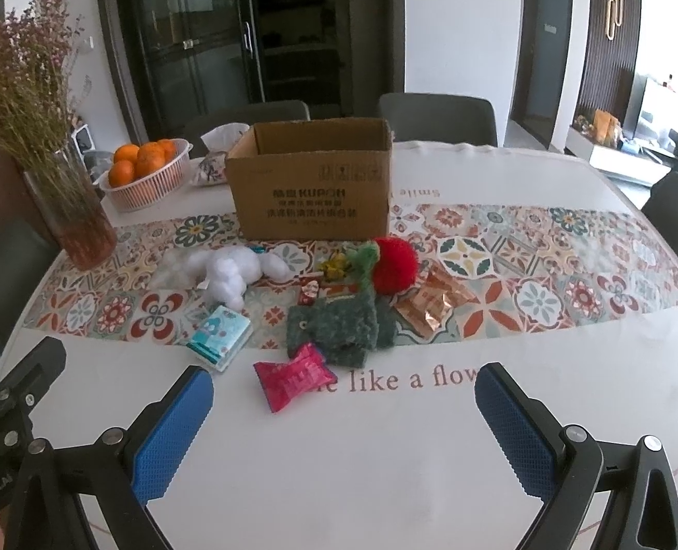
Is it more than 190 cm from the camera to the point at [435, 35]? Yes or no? no
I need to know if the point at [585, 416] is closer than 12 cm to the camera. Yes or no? no
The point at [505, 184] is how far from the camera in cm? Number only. 61.5
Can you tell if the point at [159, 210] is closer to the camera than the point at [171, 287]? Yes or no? no
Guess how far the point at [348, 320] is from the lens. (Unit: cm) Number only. 36.1
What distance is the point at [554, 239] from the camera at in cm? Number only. 48.0
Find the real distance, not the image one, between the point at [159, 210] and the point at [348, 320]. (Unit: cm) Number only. 52.3
